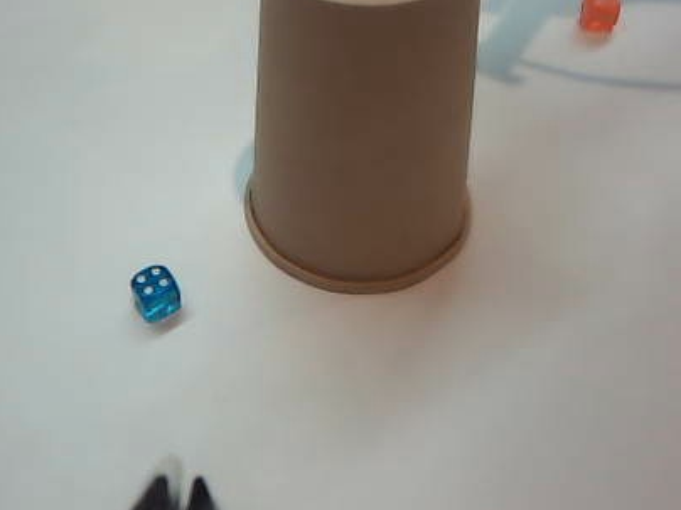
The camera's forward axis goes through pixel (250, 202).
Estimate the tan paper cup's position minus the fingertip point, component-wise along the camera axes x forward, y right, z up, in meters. 0.076, 0.036, 0.079
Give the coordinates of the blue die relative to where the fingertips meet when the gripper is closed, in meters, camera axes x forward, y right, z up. 0.125, -0.018, 0.013
